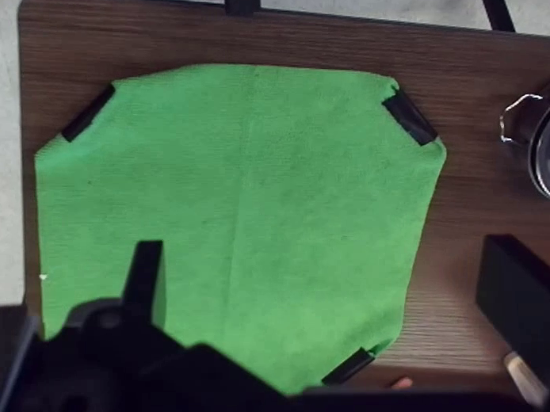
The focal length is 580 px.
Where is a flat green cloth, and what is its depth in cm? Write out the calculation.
Position in the image: (239, 212)
Edge pixels: (35, 164), (416, 253)
Size in the image = sqrt((416 - 35)^2 + (253 - 164)^2) = 391 px
True size ≈ 30.9 cm
Depth = focal length * true size / size in the image = 580 * 30.9 / 391 = 45.8 cm
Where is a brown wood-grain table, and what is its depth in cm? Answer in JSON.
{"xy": [472, 70], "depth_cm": 42.2}
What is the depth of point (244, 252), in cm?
47.0
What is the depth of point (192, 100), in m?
0.417
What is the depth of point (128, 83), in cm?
41.0
